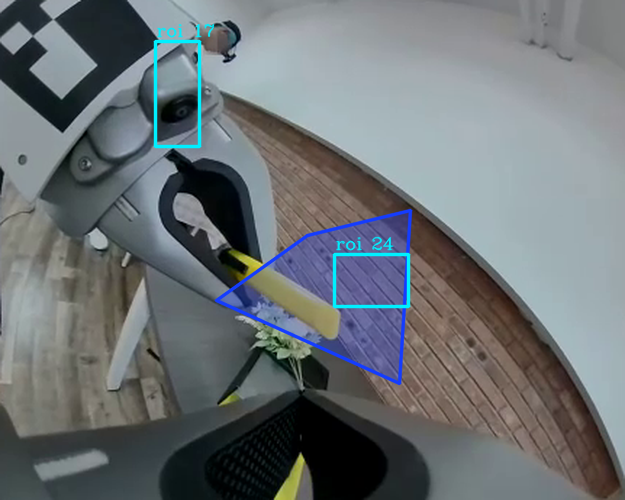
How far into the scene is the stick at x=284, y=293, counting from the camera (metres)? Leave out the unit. 0.11
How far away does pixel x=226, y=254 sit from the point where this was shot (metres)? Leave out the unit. 0.14
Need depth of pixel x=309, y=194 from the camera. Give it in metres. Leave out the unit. 1.38
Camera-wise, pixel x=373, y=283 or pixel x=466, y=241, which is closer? pixel x=466, y=241
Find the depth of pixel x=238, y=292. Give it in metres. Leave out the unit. 0.12
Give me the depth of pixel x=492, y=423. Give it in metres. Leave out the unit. 0.56
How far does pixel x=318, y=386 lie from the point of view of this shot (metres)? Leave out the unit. 0.49
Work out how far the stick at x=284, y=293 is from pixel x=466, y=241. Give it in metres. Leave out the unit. 0.88
